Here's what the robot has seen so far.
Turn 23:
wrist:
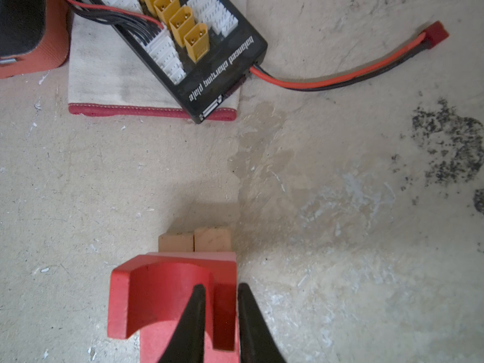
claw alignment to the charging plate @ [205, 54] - 1 cm left, 10 cm up
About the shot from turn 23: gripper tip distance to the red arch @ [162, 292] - 3 cm
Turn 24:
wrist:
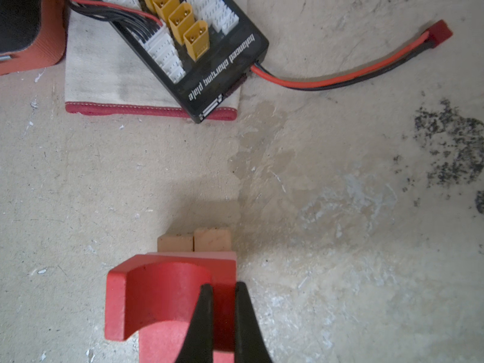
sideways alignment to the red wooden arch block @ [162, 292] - 3 cm left
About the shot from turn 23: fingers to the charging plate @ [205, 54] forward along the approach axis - 10 cm
